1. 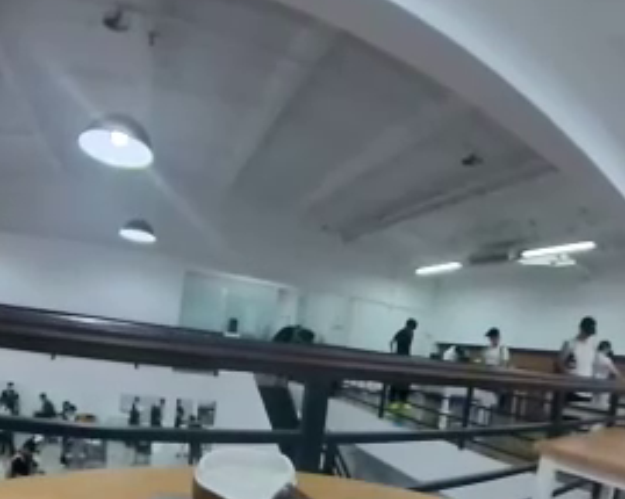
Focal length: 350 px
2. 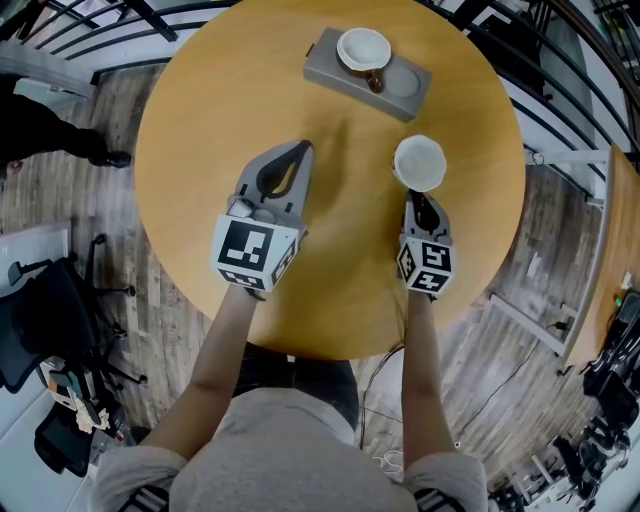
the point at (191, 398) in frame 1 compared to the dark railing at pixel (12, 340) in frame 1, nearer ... The dark railing at pixel (12, 340) in frame 1
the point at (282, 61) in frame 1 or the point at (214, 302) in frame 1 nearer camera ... The point at (282, 61) in frame 1
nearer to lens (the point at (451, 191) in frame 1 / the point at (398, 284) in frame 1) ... The point at (451, 191) in frame 1
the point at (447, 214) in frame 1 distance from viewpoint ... 5.3 meters
